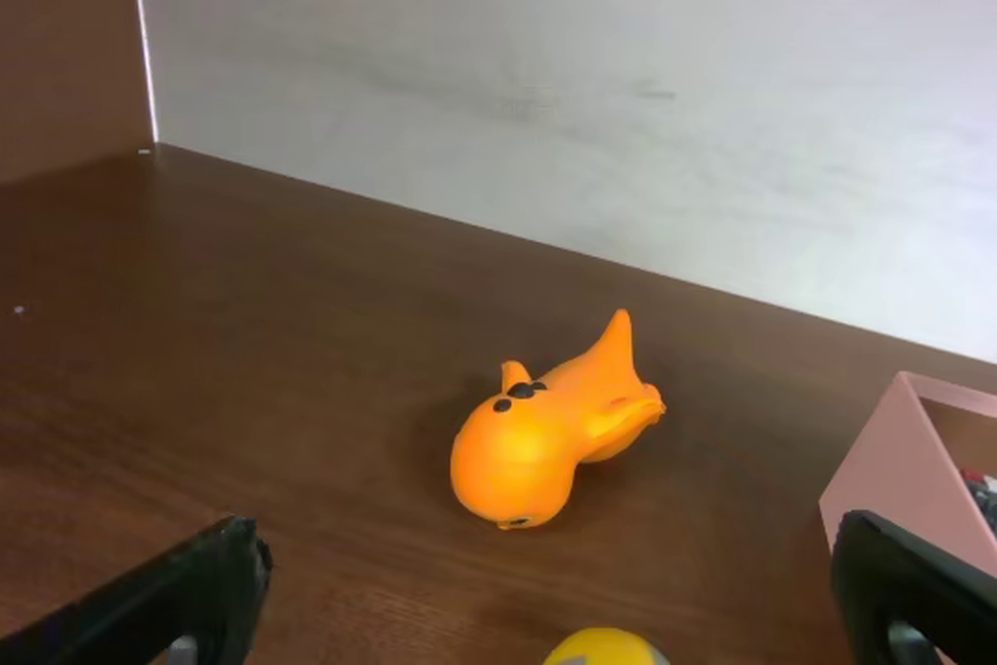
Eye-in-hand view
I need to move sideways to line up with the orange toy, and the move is 0.004m to the right.
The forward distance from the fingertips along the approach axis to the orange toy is 0.178m.
